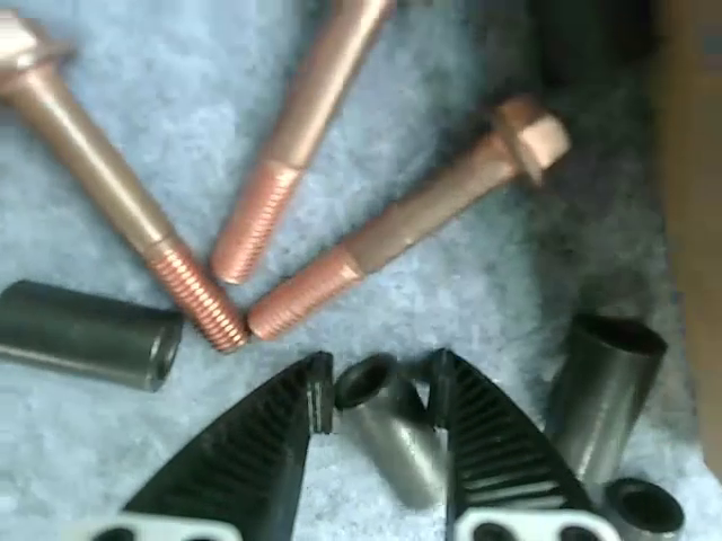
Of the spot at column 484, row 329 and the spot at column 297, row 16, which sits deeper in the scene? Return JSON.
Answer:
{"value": "spot at column 484, row 329"}
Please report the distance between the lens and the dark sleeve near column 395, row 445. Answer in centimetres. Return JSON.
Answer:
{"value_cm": 11.7}
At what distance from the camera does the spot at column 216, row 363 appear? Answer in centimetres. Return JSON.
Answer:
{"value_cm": 12.3}
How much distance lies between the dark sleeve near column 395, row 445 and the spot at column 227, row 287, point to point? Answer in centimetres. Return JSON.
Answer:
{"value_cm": 5.3}
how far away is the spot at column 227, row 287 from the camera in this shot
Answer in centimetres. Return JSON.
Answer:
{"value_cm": 11.5}
